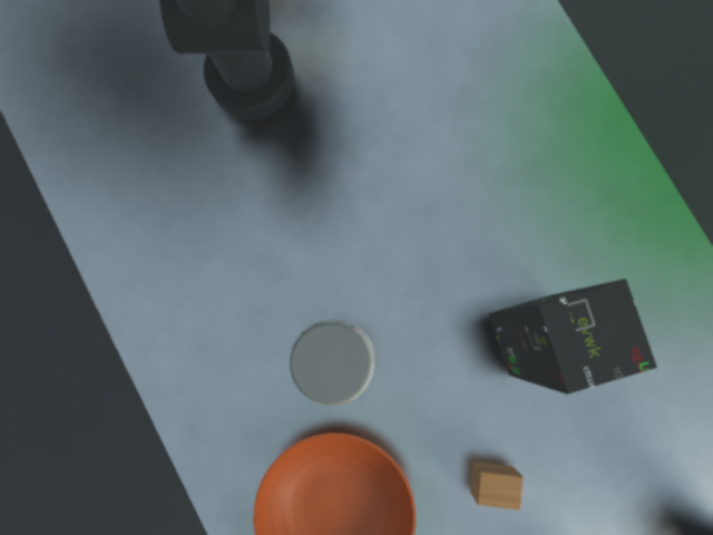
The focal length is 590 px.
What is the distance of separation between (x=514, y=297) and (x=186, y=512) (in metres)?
1.053

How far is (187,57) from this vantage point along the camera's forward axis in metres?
0.710

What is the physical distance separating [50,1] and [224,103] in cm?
27.4

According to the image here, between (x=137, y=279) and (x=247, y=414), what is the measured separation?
202 millimetres

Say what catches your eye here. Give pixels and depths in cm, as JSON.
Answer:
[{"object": "box", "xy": [574, 338], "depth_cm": 45.8}, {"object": "block", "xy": [496, 485], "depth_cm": 59.7}, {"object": "jar", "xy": [332, 362], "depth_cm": 52.4}]

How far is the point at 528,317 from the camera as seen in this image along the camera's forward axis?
0.499 meters

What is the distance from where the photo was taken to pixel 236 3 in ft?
1.682

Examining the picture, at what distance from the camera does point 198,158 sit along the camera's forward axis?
0.695 m

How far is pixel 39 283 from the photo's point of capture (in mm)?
1436

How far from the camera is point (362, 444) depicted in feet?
2.034

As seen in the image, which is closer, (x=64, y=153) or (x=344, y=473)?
(x=344, y=473)

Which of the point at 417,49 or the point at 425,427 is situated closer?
the point at 425,427

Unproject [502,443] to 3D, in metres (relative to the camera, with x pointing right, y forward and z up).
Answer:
(0.162, 0.648, -0.194)

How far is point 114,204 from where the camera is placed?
692 mm

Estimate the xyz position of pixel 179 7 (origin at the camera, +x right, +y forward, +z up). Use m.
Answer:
(-0.155, 0.515, 0.229)

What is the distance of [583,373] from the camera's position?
1.491 ft

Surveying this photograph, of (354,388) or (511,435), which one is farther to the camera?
(511,435)

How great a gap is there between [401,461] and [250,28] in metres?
0.470
